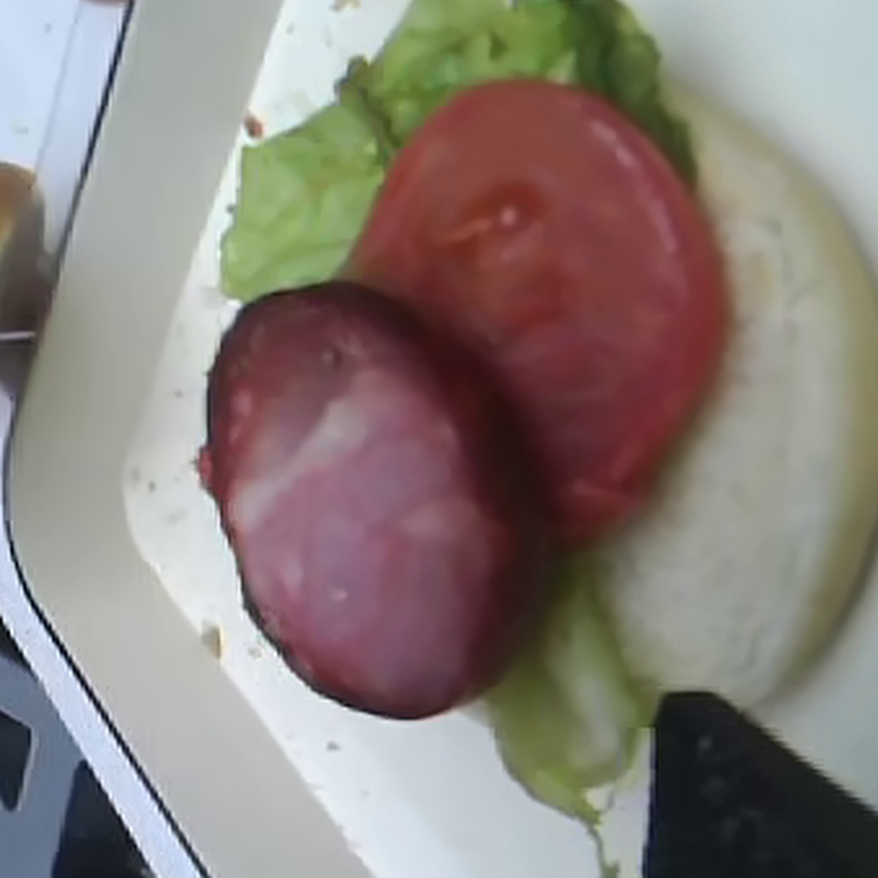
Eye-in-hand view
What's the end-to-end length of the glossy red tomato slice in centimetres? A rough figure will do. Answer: roughly 5 cm
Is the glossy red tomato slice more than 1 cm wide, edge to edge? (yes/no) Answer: yes
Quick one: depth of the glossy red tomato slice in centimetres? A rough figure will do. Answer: roughly 15 cm
